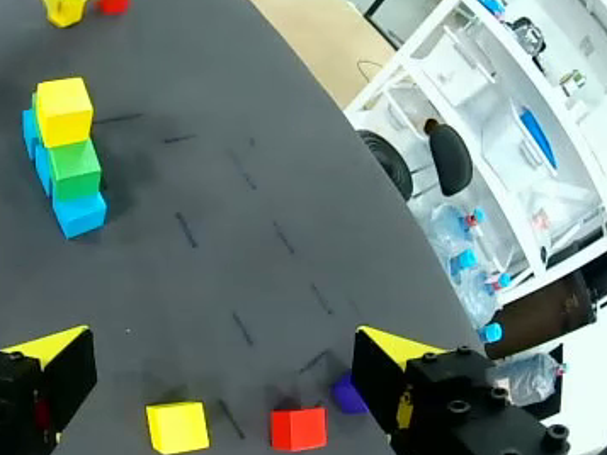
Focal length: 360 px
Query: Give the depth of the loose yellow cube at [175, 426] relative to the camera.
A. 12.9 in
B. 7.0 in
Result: B
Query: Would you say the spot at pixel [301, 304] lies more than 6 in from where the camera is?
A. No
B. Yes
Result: B
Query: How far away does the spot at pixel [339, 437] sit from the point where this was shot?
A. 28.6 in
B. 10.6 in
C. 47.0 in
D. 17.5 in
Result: B
